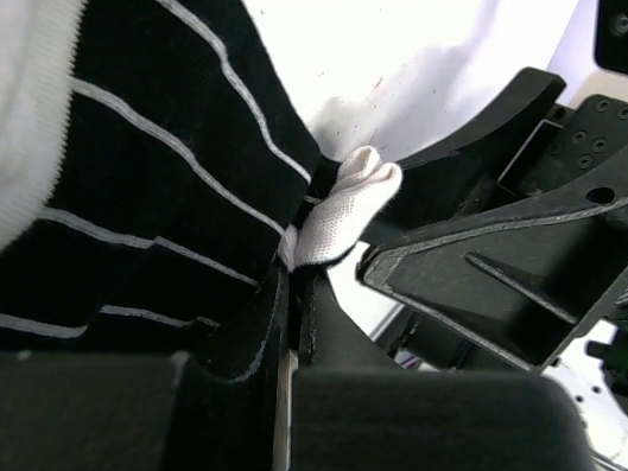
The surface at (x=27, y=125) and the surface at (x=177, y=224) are 3.9 cm apart.
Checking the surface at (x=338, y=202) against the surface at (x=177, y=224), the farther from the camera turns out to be the surface at (x=338, y=202).
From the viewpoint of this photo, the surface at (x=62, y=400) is 3.3 cm away.
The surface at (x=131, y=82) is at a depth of 7.3 cm.
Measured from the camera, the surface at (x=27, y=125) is 6.4 cm away.
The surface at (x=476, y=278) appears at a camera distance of 15.3 cm.
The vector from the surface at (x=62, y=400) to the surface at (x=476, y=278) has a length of 14.0 cm.
